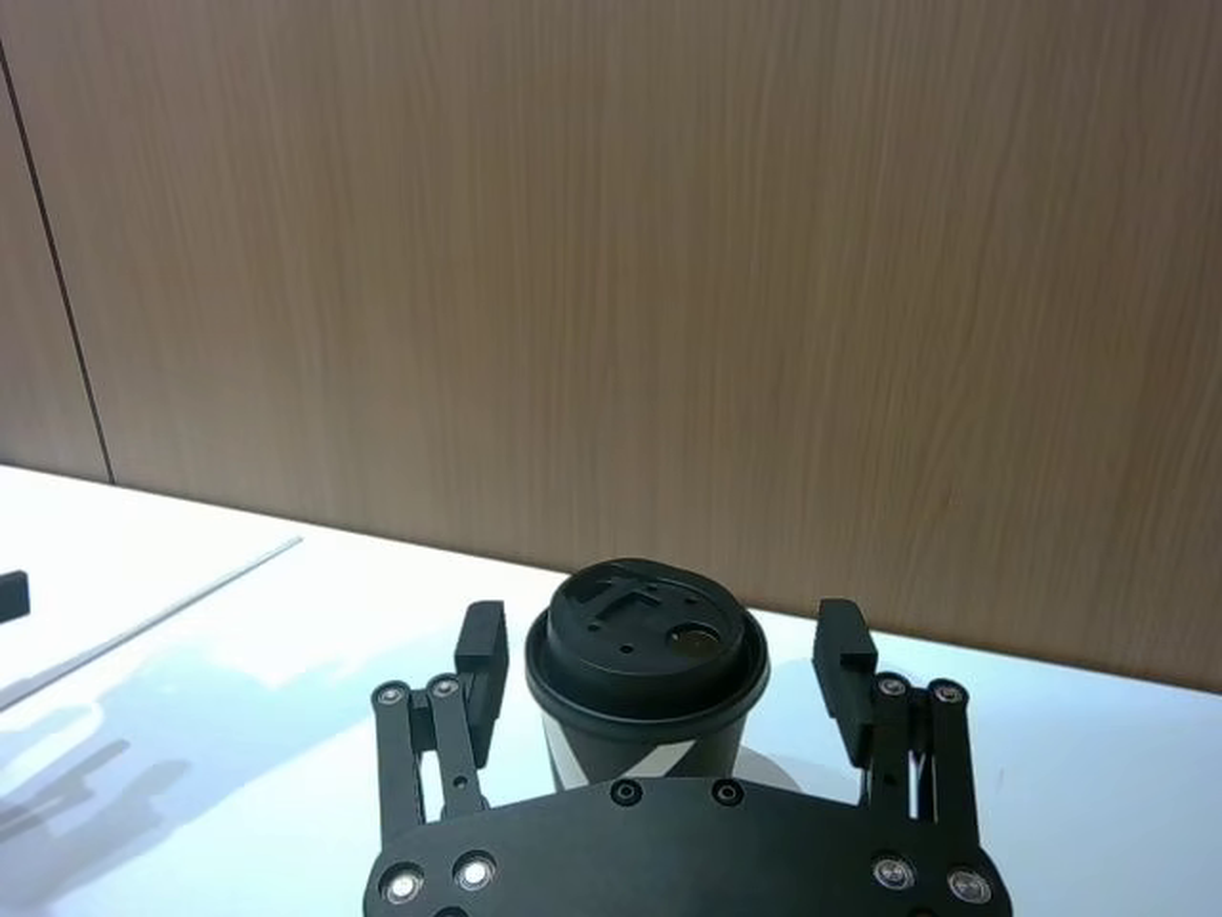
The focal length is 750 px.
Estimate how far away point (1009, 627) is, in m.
0.435
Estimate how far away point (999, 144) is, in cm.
35.0
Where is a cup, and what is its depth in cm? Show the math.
Pixel: (646, 660)
Edge pixels: (527, 680), (767, 659)
Size in the image = sqrt((767 - 527)^2 + (680 - 659)^2) = 241 px
True size: about 8.6 cm
Distance = focal length * true size / size in the image = 750 * 8.6 / 241 = 26.8 cm
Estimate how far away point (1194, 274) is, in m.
0.345
